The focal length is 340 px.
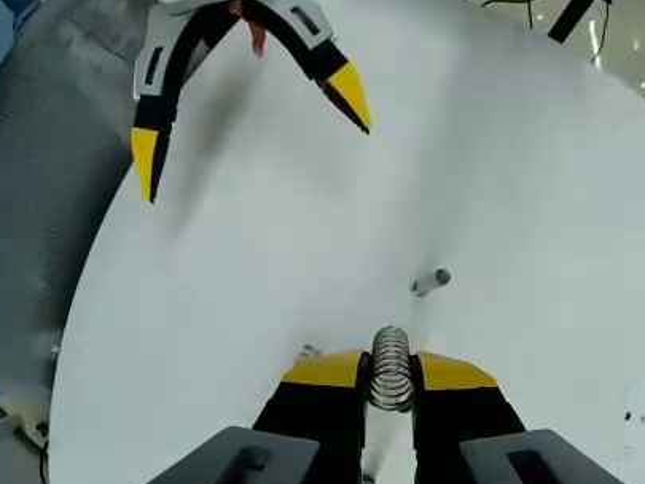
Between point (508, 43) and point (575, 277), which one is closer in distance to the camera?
point (575, 277)

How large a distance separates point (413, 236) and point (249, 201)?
0.465 feet

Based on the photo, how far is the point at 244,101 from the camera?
0.310m

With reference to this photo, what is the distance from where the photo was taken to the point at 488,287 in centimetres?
26.1

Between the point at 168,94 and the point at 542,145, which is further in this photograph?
the point at 542,145

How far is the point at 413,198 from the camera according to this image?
282 millimetres

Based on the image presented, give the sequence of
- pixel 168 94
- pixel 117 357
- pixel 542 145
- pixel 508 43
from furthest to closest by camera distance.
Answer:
pixel 508 43 > pixel 542 145 > pixel 117 357 > pixel 168 94

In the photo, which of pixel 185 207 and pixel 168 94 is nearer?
pixel 168 94

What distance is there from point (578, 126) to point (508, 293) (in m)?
0.240

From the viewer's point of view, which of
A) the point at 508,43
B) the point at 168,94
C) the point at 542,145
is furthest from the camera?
the point at 508,43

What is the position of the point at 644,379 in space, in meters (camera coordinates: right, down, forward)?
(0.344, 0.173, 0.224)

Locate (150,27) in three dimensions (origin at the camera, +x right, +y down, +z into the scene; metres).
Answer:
(-0.123, -0.135, 0.171)

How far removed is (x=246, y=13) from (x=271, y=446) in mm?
250

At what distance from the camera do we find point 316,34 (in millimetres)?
192

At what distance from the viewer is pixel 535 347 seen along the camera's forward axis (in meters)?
0.246

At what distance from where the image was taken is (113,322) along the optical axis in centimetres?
25.8

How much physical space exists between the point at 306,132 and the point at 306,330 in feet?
0.568

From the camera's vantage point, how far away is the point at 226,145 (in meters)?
0.298

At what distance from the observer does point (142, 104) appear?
0.185 m

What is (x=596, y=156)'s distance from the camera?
29.3cm

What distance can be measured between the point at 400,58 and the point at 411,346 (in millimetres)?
295

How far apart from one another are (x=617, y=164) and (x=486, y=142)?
7.79 inches

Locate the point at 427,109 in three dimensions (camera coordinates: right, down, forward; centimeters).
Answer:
(10.2, -13.2, 30.6)
